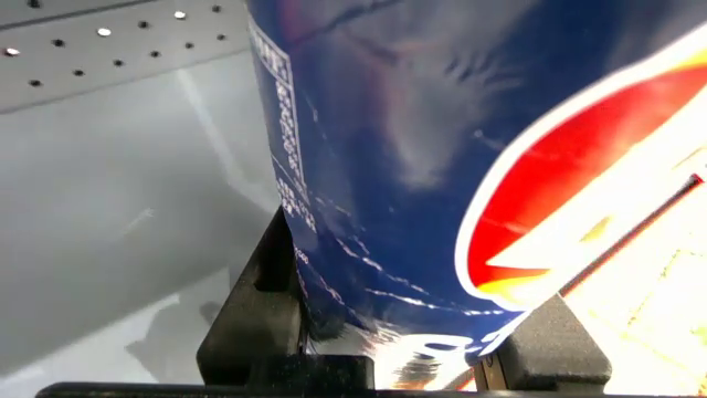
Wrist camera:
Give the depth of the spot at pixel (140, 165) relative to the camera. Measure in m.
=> 0.223 meters
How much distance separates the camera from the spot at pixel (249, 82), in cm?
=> 27.3 centimeters
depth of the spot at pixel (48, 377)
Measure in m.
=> 0.170 meters
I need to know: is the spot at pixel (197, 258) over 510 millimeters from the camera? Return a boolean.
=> False
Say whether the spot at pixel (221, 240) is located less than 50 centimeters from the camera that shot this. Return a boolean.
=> True
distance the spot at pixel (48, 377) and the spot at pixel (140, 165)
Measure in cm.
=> 11.8 centimeters
